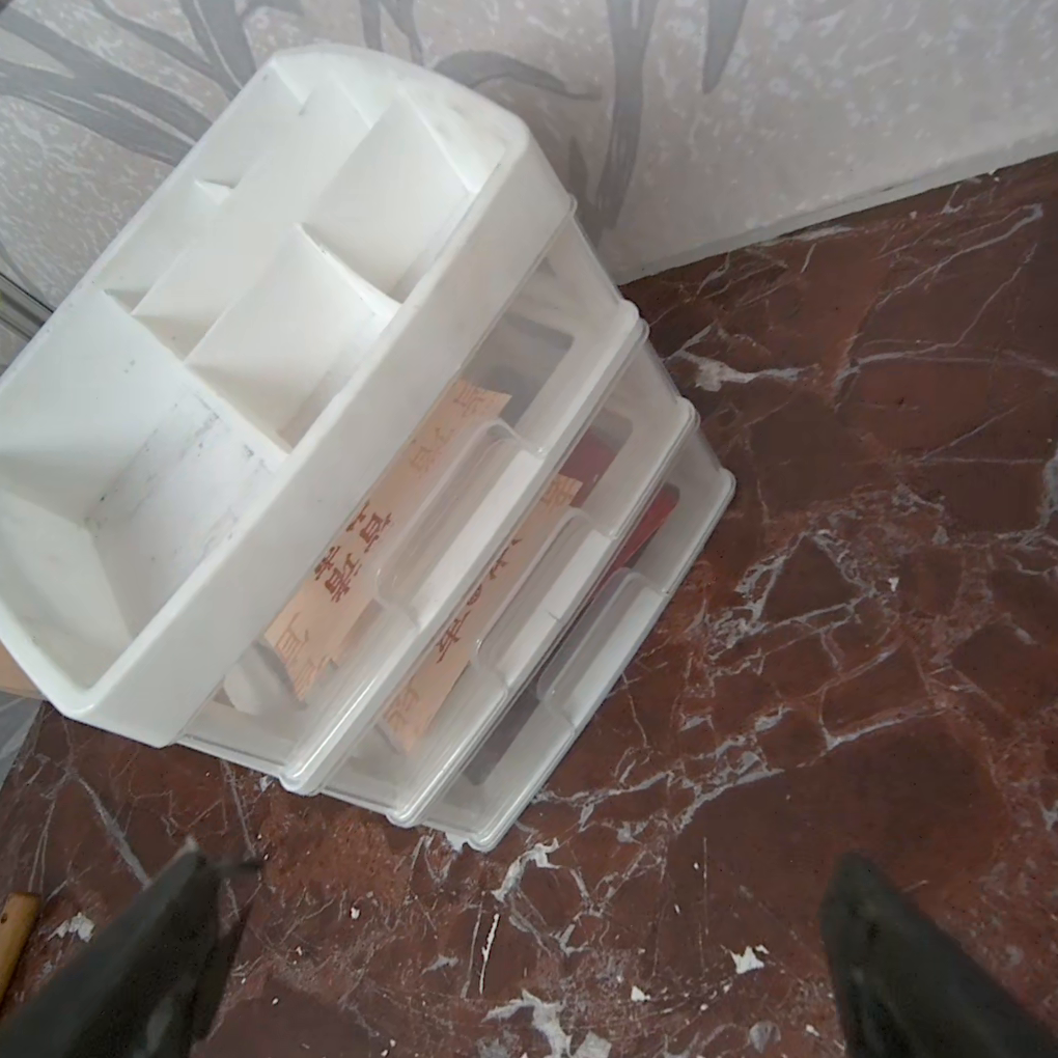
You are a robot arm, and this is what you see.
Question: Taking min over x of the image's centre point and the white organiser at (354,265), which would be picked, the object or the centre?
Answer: the object

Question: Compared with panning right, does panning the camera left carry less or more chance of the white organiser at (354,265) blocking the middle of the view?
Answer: more

